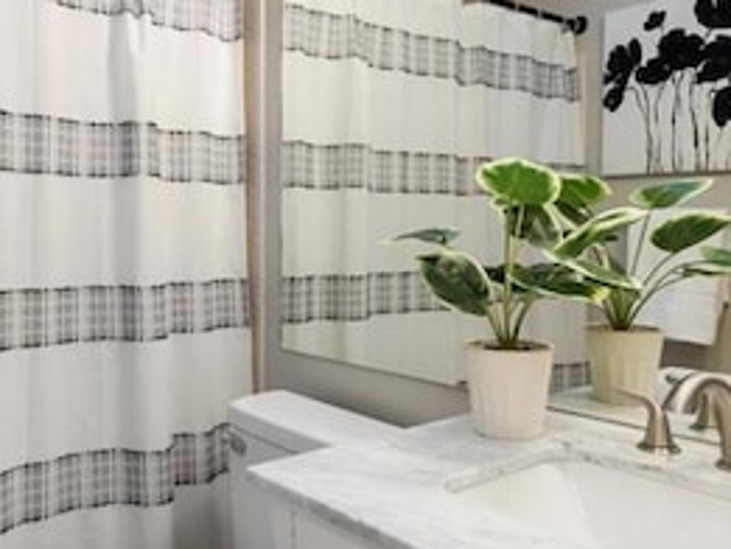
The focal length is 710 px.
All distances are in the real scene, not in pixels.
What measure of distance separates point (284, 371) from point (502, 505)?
883 millimetres

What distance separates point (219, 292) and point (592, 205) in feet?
3.00

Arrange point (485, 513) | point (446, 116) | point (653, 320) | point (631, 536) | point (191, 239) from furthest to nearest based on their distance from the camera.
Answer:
1. point (191, 239)
2. point (446, 116)
3. point (653, 320)
4. point (631, 536)
5. point (485, 513)

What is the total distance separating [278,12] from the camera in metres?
1.72

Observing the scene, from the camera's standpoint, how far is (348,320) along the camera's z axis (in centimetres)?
161

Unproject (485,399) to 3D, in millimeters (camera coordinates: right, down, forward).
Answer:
(174, 185, 1111)

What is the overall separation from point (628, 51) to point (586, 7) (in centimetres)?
11

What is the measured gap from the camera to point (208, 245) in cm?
170

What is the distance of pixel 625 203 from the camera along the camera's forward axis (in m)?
1.17

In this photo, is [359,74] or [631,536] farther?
[359,74]

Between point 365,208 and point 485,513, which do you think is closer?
point 485,513

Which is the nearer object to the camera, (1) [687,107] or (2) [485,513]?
(2) [485,513]

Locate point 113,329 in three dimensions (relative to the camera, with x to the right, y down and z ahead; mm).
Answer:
(-576, 120, 1550)

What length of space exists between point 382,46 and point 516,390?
82cm

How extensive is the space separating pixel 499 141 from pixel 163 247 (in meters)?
0.78

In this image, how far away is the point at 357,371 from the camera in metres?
1.59

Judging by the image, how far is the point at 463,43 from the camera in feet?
4.57

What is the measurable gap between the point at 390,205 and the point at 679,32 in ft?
2.06

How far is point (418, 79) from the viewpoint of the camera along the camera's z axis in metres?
1.47

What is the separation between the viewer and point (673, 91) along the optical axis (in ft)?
3.76

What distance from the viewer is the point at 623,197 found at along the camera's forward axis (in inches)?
46.4

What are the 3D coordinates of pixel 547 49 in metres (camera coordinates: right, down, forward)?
(0.31, -0.40, 1.27)

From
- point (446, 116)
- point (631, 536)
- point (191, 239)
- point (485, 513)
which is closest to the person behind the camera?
point (485, 513)
